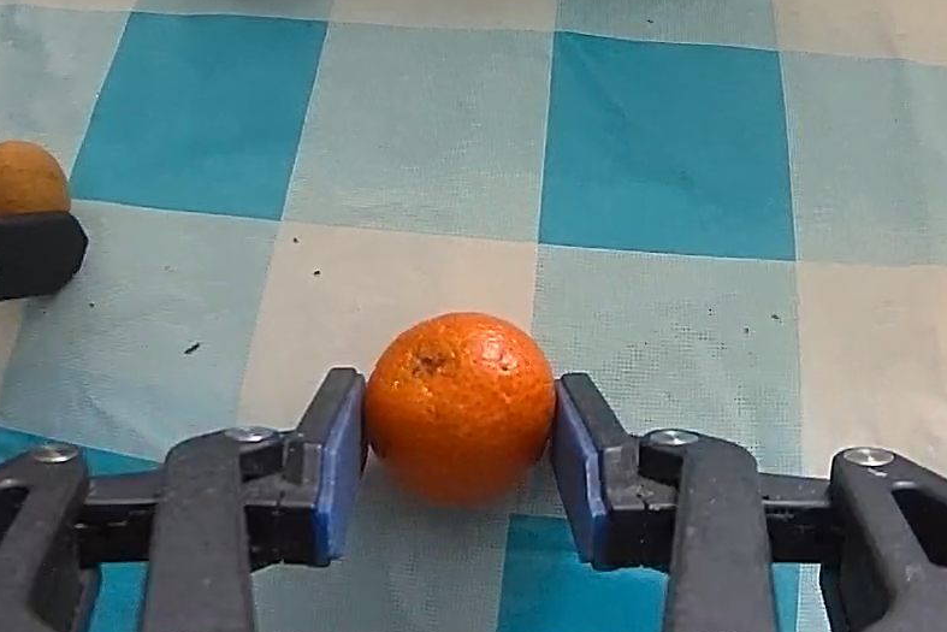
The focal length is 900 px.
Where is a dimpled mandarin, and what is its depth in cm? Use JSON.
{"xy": [461, 424], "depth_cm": 12.7}
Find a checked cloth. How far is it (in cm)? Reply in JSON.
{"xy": [666, 120], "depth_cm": 20.0}
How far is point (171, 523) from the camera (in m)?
0.08
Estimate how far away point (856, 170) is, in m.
0.19
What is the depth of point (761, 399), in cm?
16.6
